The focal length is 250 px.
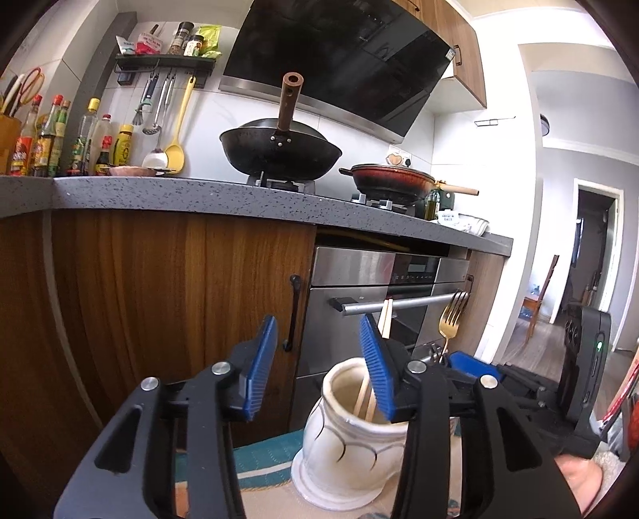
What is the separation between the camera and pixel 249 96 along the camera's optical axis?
76.8 cm

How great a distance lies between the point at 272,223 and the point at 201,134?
0.639 m

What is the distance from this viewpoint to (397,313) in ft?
1.954

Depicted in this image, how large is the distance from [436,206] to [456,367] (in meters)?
0.999

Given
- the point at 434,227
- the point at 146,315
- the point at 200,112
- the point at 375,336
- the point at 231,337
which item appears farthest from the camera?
the point at 200,112

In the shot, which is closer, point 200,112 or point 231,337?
point 231,337

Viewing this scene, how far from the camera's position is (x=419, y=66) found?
2.494 ft

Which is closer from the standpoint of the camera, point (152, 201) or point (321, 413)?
point (321, 413)

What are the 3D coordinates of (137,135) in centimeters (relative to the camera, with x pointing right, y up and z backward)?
(-61.7, 43.7, -59.5)

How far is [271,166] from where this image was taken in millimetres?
574

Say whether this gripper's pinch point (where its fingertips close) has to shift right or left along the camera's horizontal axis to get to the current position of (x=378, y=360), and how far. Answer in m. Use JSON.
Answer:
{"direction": "right", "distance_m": 0.025}

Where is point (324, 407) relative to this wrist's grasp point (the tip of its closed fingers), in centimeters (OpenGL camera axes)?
(0.6, -6.5, -1.7)

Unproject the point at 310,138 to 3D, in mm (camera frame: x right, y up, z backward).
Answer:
(-15, 292, -530)

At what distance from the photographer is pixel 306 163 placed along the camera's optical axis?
59.6 centimetres

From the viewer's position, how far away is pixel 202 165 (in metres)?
0.769

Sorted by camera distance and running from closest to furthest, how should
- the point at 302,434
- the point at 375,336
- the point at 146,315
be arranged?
1. the point at 375,336
2. the point at 302,434
3. the point at 146,315

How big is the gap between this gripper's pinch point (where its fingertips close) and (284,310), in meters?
0.306

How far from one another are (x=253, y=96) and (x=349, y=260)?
76.9 cm

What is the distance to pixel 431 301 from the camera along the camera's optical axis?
570 millimetres

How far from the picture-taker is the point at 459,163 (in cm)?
112.9

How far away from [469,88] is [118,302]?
149.0 centimetres

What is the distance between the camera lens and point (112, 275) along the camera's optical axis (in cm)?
27.4

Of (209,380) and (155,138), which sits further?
(155,138)

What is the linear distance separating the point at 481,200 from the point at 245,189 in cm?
120.2

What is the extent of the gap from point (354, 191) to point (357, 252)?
0.703 m

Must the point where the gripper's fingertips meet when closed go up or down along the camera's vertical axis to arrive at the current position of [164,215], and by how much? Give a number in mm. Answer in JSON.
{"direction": "up", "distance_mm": 100}

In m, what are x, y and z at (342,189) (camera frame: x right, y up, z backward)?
(0.119, 0.328, -1.069)
